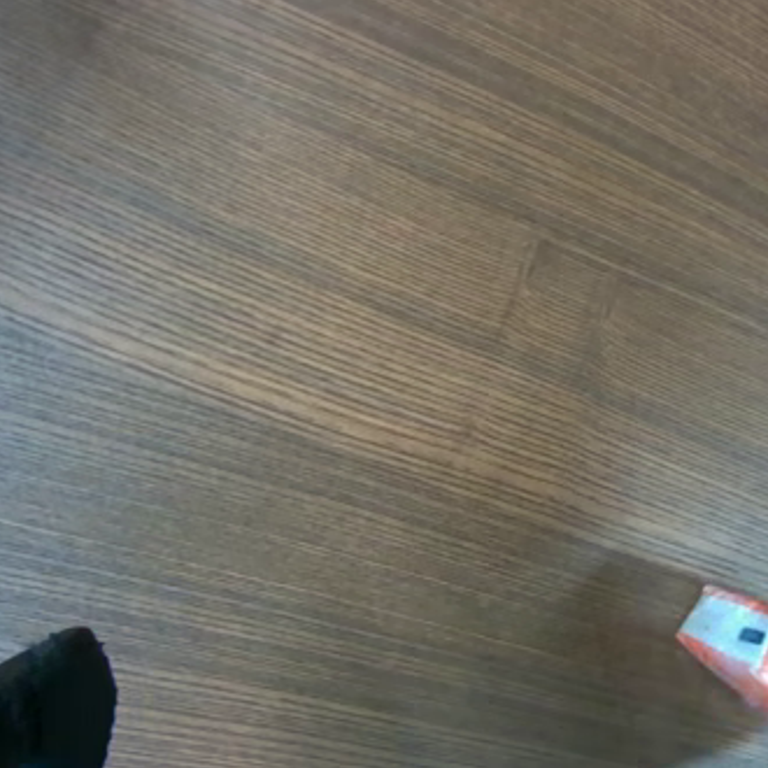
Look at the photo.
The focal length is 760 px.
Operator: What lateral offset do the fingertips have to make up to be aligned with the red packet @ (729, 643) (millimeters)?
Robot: 89mm to the right
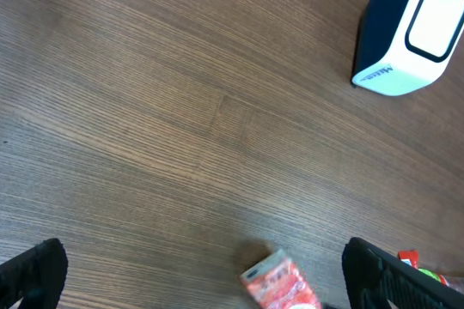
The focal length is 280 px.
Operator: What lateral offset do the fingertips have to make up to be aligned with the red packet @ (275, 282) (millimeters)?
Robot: 67mm to the right
